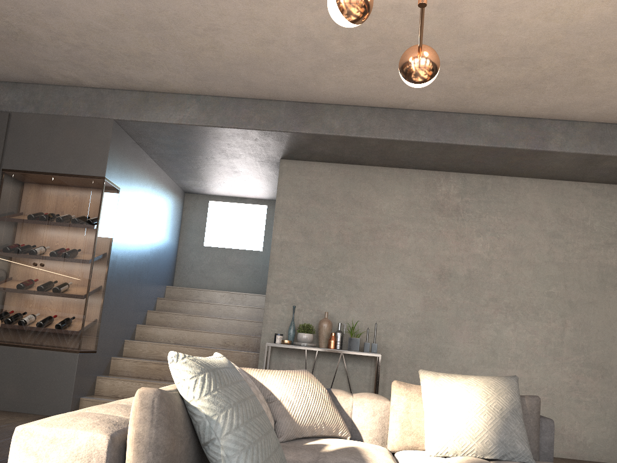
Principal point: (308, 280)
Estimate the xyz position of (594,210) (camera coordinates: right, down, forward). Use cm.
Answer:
(290, -71, 540)

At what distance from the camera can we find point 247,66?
4.39 m

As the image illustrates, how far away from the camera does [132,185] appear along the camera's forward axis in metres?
5.58

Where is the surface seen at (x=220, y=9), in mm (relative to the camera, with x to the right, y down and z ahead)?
(-602, -1860, 3655)

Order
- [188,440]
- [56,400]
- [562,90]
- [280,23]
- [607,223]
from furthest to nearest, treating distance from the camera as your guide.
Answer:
[607,223], [56,400], [562,90], [280,23], [188,440]

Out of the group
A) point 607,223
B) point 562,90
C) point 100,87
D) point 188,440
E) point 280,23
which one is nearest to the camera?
point 188,440

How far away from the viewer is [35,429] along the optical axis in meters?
1.30

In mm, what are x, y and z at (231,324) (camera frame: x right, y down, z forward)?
(-905, 515, 6266)

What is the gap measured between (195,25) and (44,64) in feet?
5.60

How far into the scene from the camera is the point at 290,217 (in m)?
5.56

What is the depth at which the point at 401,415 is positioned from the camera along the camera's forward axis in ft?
9.23

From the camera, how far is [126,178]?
5417 mm

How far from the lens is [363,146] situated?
200 inches

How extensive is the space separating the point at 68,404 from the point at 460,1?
14.4 feet

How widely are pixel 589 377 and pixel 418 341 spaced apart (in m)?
1.68

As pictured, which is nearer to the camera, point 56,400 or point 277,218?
point 56,400

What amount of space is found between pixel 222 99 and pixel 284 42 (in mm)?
1172

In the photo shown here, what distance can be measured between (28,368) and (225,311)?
2.38 meters

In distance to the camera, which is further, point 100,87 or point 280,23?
point 100,87

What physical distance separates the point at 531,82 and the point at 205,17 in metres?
2.55

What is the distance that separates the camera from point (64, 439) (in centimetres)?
129

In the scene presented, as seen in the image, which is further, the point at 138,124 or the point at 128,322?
the point at 128,322

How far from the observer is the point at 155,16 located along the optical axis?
12.5 feet
